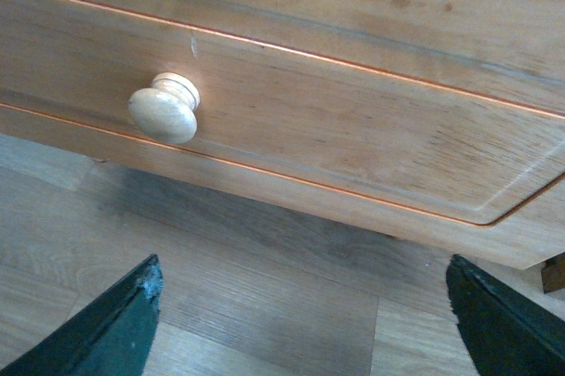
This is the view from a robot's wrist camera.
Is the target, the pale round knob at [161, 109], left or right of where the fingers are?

left

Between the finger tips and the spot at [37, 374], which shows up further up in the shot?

the finger tips

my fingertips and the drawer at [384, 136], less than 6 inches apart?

yes

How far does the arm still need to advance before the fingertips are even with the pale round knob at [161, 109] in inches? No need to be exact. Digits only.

2

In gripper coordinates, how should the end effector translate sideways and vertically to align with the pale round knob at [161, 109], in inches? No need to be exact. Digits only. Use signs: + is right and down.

-2, -1

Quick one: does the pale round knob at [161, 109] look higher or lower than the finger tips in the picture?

higher

